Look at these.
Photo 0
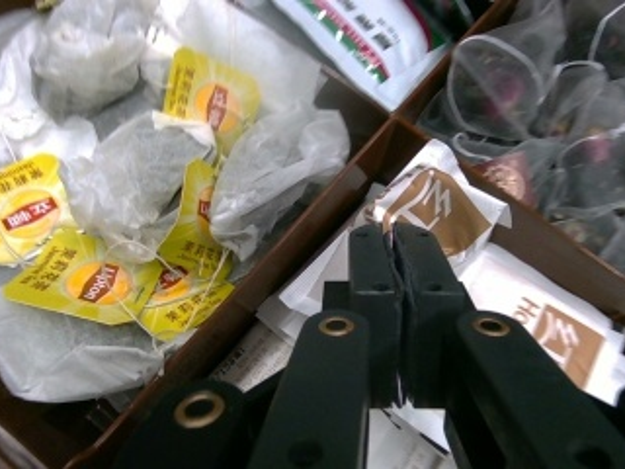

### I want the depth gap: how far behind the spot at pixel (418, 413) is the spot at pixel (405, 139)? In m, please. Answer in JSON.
{"result_m": 0.040}

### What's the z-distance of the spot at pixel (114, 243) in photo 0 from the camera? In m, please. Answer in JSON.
{"result_m": 0.114}

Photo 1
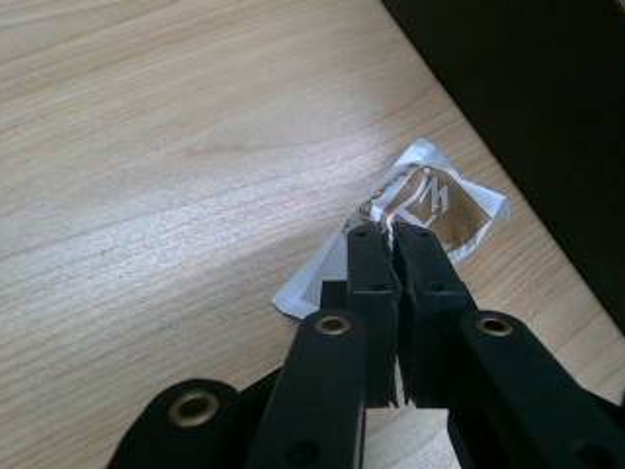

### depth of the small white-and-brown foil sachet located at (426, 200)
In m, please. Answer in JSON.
{"result_m": 0.115}

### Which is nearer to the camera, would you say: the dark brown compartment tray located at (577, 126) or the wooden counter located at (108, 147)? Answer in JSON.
{"result": "dark brown compartment tray"}

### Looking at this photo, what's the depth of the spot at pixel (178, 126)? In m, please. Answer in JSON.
{"result_m": 0.136}

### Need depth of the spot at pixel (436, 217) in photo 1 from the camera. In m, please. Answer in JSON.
{"result_m": 0.115}

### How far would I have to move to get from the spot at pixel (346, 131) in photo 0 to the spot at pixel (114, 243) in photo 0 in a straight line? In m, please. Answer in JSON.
{"result_m": 0.073}

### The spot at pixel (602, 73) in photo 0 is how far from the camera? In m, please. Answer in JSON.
{"result_m": 0.149}

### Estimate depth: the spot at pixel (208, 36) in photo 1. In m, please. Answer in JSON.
{"result_m": 0.146}

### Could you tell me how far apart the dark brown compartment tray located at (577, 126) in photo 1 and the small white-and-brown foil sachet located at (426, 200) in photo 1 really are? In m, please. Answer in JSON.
{"result_m": 0.045}

